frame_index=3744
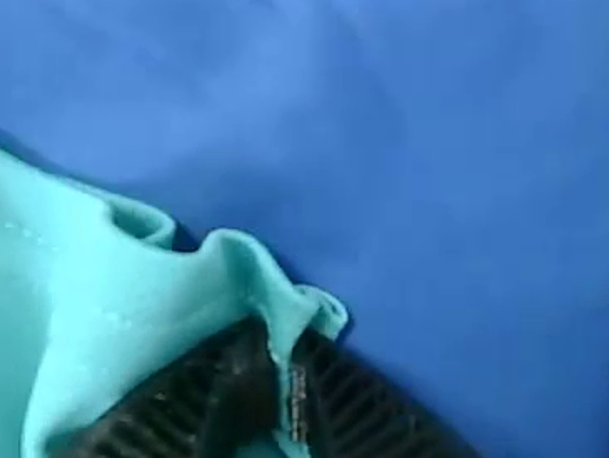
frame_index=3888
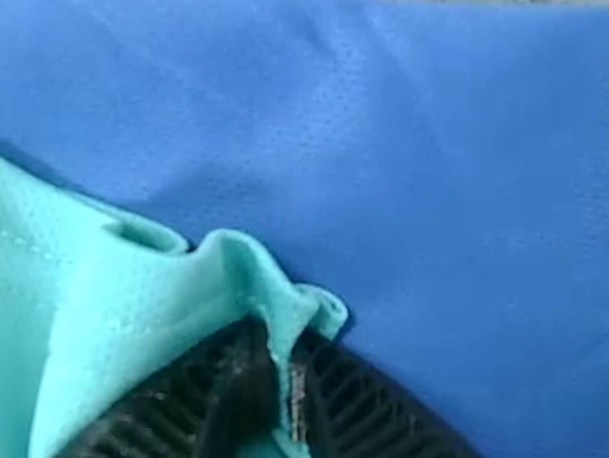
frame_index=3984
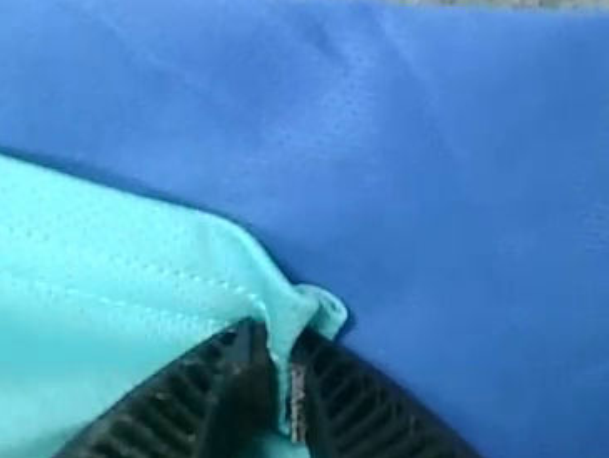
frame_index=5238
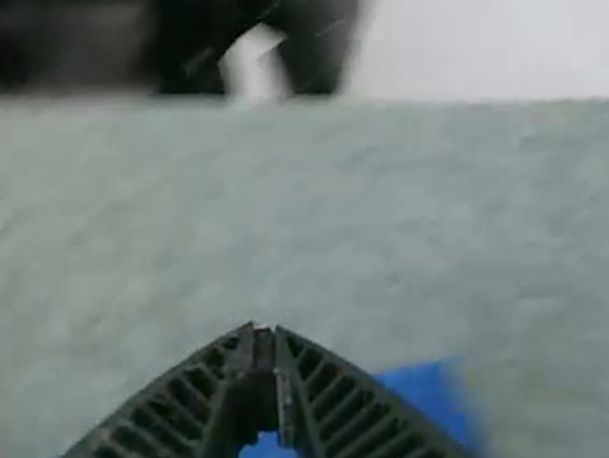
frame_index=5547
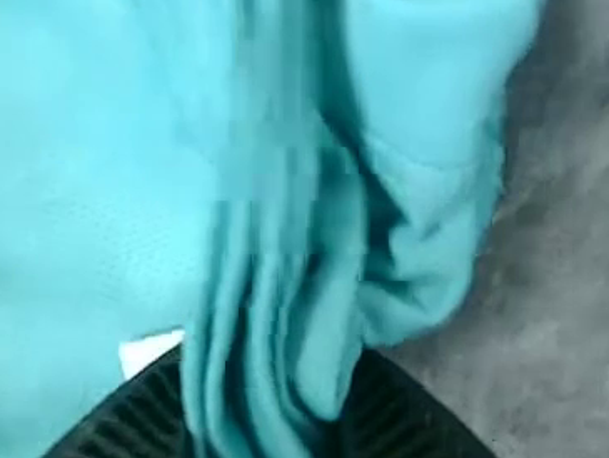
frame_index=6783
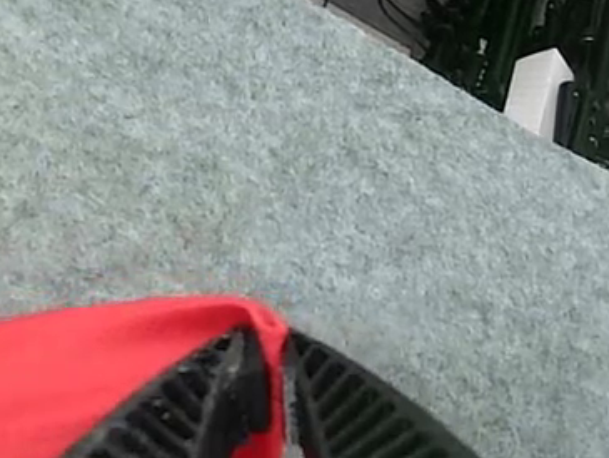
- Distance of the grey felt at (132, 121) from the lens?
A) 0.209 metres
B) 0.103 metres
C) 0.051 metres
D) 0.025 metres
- A)
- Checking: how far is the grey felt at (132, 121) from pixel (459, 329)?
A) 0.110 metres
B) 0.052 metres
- A)
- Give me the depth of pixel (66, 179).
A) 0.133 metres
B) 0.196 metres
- B)
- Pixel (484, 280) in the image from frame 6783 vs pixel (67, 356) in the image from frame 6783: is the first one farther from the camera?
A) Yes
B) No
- A)
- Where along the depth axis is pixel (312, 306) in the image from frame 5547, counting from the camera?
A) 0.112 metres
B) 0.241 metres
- A)
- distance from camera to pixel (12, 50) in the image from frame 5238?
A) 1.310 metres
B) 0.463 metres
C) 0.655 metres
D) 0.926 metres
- A)
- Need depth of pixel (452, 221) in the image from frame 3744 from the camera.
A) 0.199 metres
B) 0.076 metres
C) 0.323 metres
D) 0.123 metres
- D)
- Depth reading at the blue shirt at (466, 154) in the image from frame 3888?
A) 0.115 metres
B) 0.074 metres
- A)
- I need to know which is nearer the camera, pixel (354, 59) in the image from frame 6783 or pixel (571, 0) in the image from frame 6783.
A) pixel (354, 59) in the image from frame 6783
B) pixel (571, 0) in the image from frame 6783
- A)
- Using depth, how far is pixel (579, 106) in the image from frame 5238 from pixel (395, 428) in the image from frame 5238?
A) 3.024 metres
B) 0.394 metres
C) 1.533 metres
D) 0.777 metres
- B)
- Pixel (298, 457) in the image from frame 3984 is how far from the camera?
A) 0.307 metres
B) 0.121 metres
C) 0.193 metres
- B)
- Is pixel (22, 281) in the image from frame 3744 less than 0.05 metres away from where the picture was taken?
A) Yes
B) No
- B)
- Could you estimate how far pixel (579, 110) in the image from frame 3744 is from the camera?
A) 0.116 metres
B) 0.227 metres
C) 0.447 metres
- A)
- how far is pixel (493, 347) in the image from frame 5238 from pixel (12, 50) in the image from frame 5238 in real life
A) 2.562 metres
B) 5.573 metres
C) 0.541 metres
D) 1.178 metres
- D)
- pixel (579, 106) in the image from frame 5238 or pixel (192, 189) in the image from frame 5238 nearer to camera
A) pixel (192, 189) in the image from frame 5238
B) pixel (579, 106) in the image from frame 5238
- A)
